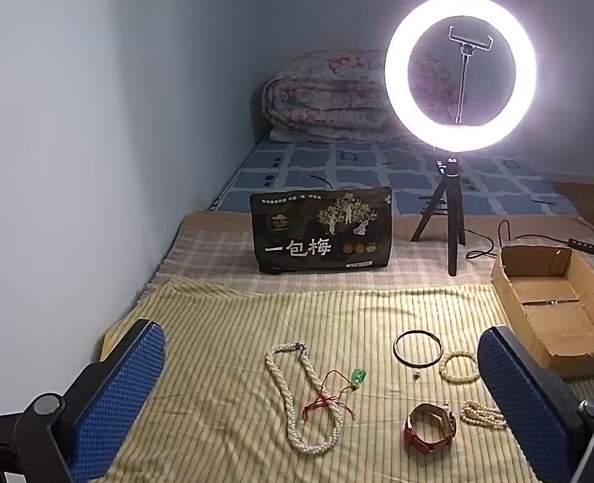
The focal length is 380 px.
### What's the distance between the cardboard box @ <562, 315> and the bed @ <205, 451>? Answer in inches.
22.2

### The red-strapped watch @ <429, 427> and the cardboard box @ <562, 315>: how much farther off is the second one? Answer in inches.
4.5

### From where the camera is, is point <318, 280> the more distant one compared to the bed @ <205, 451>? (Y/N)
Y

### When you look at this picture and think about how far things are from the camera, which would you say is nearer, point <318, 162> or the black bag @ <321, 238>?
black bag @ <321, 238>

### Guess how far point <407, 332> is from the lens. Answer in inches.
20.7

